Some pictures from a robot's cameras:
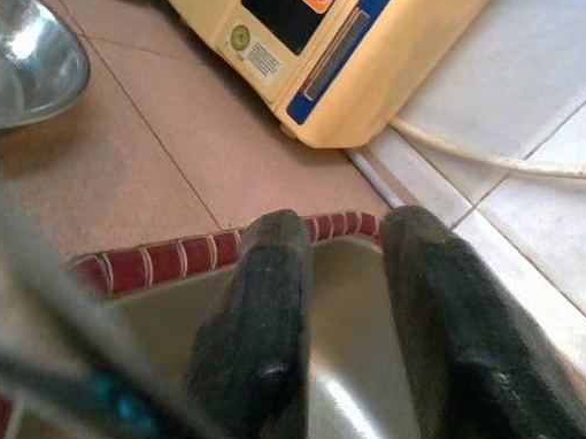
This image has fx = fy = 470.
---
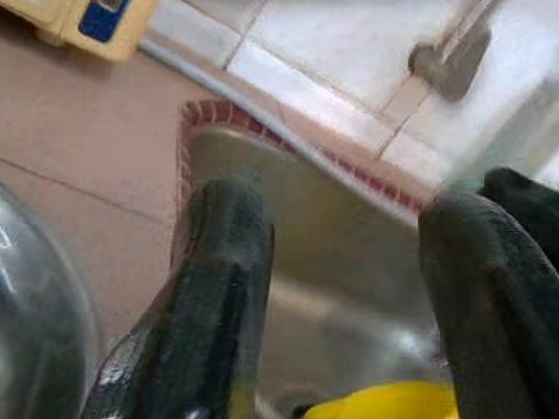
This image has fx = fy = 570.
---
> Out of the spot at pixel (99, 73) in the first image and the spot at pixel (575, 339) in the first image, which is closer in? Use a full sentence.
Of the spot at pixel (99, 73) in the first image and the spot at pixel (575, 339) in the first image, the shallower in depth is the spot at pixel (99, 73) in the first image.
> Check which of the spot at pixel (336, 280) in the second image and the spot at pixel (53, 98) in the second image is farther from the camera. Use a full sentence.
Between the spot at pixel (336, 280) in the second image and the spot at pixel (53, 98) in the second image, the greater distance from the camera belongs to the spot at pixel (336, 280) in the second image.
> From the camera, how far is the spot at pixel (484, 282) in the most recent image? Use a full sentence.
The estimated depth of the spot at pixel (484, 282) in the most recent image from the camera is 7.2 cm.
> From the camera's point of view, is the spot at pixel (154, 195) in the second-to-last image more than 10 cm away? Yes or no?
yes
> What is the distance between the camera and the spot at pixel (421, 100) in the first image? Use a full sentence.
The range from the camera to the spot at pixel (421, 100) in the first image is 43.6 cm.
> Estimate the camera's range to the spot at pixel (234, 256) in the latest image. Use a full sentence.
The depth of the spot at pixel (234, 256) in the latest image is 7.4 cm.
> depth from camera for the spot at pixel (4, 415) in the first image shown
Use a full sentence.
Relative to the camera, the spot at pixel (4, 415) in the first image shown sits at a depth of 13.3 cm.
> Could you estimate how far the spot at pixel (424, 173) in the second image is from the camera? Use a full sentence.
The distance from the camera to the spot at pixel (424, 173) in the second image is 61.2 cm.
